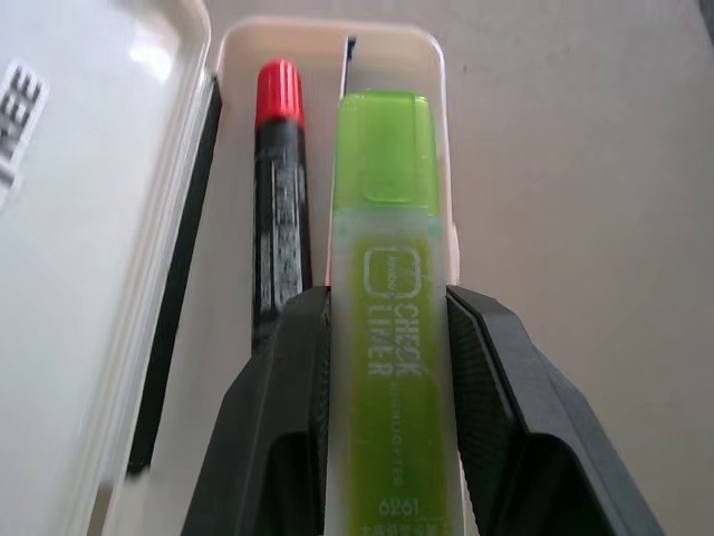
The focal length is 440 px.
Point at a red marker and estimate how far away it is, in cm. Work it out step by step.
Position in the image: (278, 202)
Edge pixels: (255, 205), (307, 205)
Size in pixels = 307 - 255 = 52 px
Actual size ≈ 1.6 cm
Distance = focal length * actual size / size in pixels = 440 * 1.6 / 52 = 13.5 cm
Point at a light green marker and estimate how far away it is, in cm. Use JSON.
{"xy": [392, 313], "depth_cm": 8.2}
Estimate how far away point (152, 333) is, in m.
0.124
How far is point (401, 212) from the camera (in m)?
0.091
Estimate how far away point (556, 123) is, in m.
0.172
